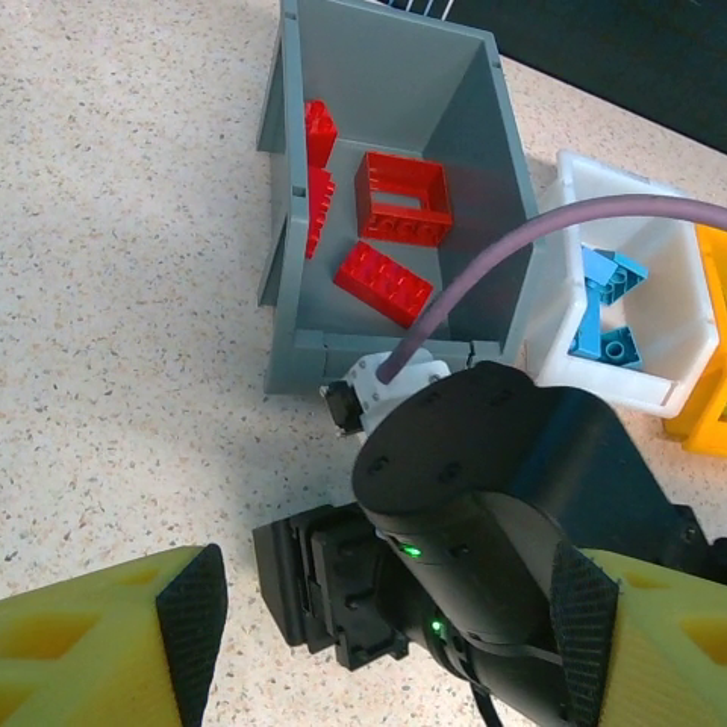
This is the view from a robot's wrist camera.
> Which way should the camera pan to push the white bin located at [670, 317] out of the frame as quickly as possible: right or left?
left
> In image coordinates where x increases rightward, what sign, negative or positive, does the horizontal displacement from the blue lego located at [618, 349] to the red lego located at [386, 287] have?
negative
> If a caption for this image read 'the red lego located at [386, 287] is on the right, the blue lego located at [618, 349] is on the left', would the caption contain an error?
yes
